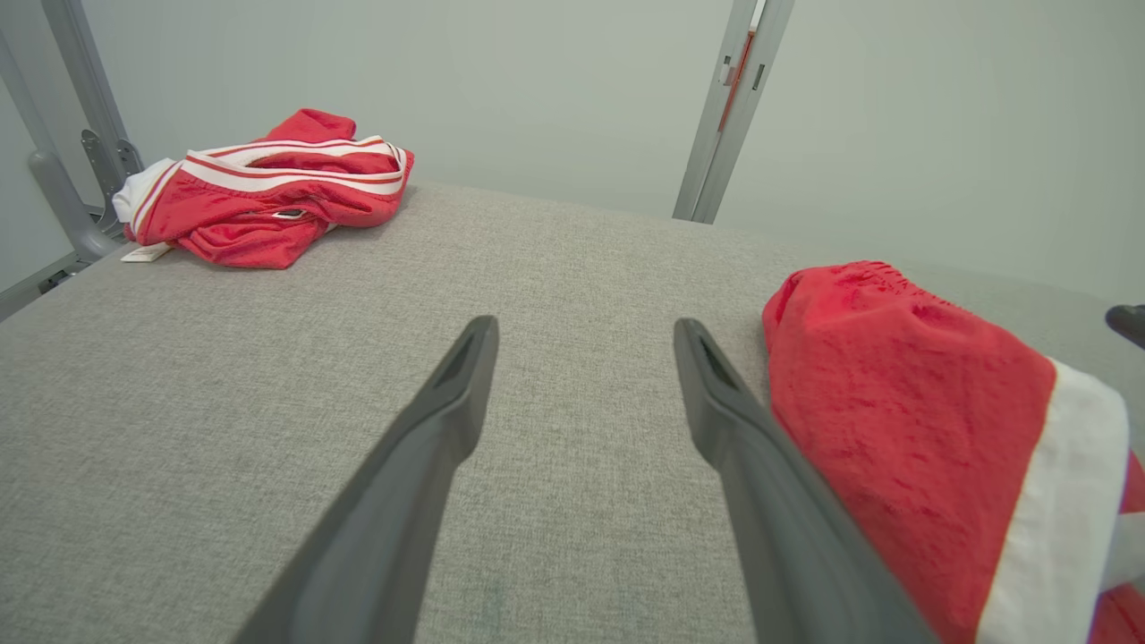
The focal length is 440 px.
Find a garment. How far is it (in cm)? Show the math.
Position in the image: (240, 202)
Edge pixels: (141, 243), (402, 149)
Apparent size = √((402 - 141)² + (243 - 149)²) = 277 px
True size ≈ 19.6 cm
Depth = focal length · true size / apparent size = 440 · 19.6 / 277 = 31.1 cm
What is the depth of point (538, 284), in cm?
30.1
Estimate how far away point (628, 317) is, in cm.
28.4
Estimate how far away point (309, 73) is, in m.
0.656
